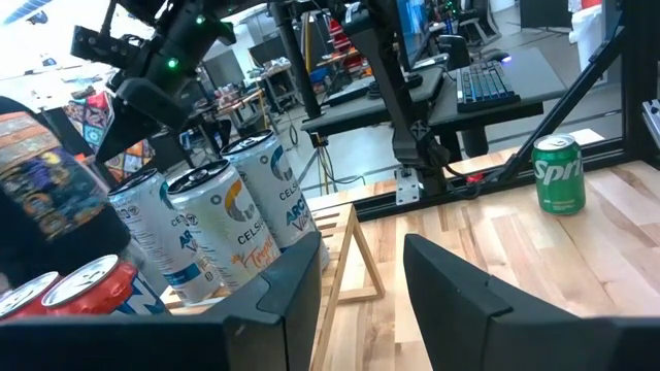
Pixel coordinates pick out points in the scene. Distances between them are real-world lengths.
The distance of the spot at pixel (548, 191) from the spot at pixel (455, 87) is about 28.5 in.
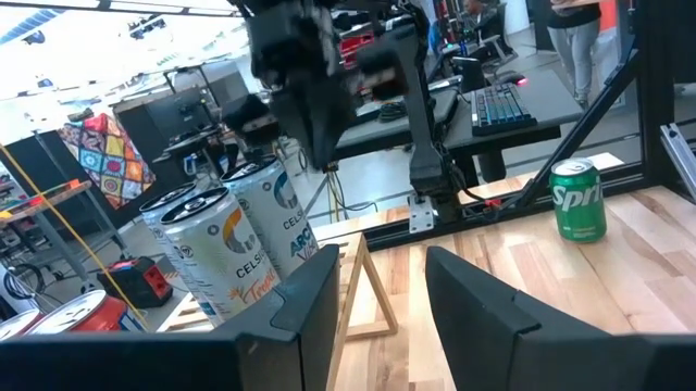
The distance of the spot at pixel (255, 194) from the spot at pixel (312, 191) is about 133.8 in.
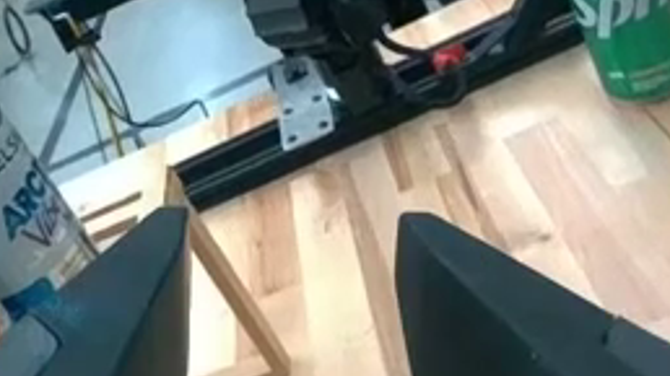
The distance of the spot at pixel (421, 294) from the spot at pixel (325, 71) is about 25.6 in.
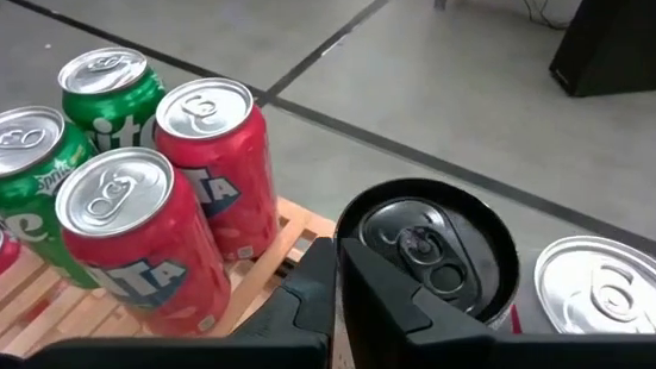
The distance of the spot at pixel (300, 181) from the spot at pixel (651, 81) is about 71.0 in.
